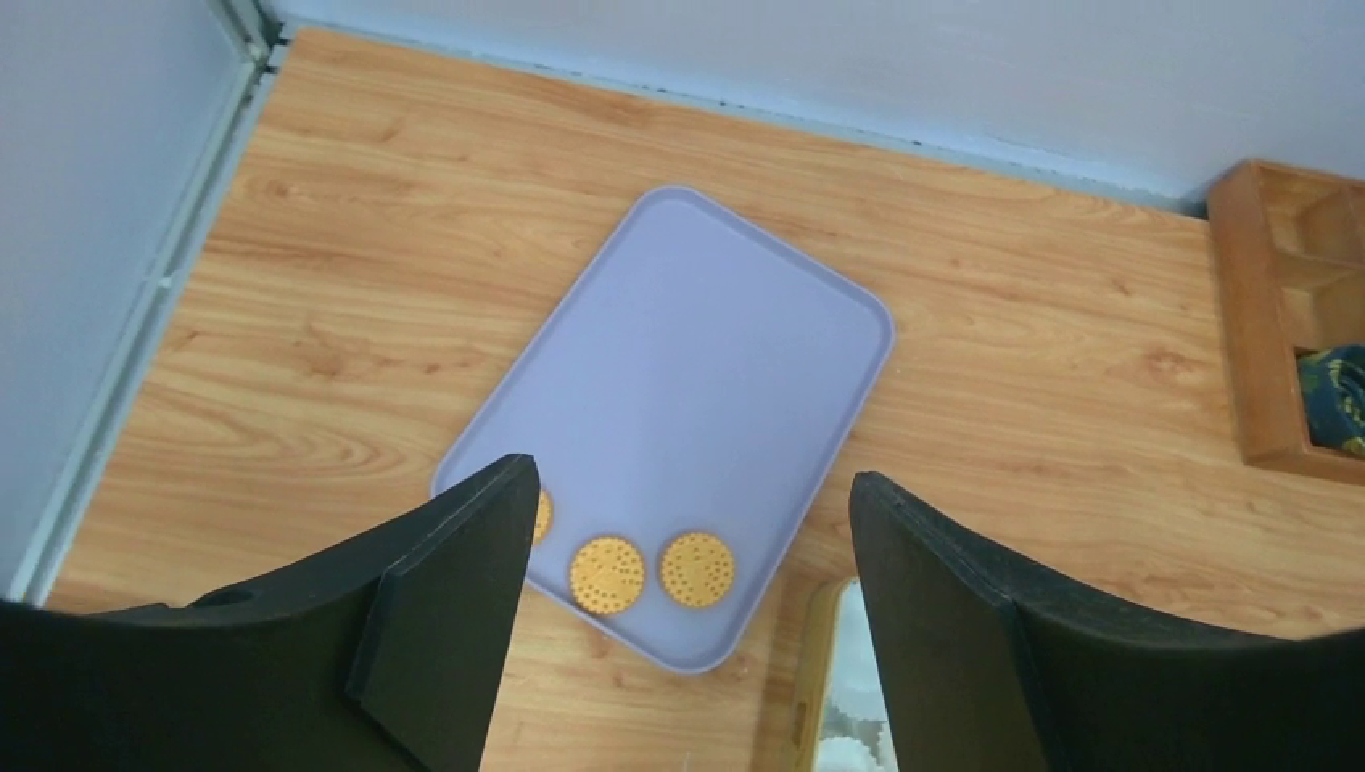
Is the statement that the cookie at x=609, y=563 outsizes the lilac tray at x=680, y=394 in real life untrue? Yes.
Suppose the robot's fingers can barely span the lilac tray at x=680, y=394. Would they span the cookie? Yes.
